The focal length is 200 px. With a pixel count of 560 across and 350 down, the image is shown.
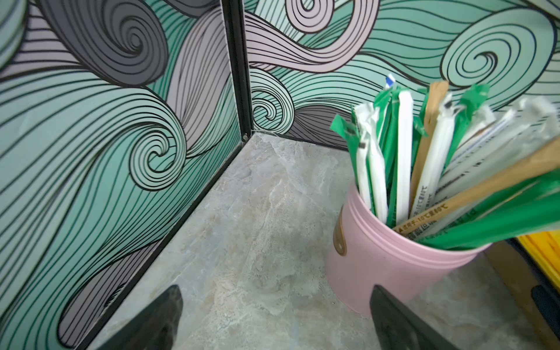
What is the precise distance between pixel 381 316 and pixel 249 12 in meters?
0.486

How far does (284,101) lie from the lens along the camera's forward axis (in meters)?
0.481

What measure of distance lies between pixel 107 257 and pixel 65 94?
0.661ft

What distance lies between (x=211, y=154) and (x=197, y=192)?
0.281 ft

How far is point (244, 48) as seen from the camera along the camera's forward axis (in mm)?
421

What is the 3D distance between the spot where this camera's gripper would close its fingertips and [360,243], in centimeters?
11.3

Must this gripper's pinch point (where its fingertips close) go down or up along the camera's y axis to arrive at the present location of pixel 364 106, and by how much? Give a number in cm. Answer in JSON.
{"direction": "up", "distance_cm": 10.2}

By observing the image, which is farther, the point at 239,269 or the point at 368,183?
the point at 239,269

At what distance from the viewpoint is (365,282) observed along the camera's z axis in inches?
7.81

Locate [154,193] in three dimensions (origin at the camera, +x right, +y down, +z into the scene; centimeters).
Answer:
(-20.2, 2.1, 32.7)

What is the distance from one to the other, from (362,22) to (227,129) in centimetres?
33.5

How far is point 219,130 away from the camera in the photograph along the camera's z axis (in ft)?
1.493

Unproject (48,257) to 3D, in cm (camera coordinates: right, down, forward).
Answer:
(-25.0, 7.9, 21.5)

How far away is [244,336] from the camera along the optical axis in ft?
0.751

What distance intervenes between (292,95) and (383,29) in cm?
20.1

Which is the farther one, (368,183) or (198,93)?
(198,93)

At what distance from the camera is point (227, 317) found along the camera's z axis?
9.50 inches

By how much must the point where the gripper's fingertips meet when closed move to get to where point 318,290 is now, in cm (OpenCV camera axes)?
(5.7, 8.6, 16.7)

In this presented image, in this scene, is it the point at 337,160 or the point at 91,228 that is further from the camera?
the point at 337,160

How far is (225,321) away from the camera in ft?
0.784

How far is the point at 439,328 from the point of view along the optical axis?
233 millimetres

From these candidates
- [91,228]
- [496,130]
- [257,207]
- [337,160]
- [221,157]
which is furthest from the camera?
[221,157]

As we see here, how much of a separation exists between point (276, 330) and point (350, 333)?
88 mm

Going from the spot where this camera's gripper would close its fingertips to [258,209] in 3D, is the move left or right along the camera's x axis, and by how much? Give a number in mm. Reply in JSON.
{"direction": "left", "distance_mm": 29}

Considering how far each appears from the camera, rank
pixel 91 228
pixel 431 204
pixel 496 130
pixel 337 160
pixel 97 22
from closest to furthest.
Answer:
pixel 496 130 < pixel 431 204 < pixel 97 22 < pixel 91 228 < pixel 337 160

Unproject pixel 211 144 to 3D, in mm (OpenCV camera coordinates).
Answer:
(-144, -74, 441)

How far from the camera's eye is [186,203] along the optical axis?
1.334 feet
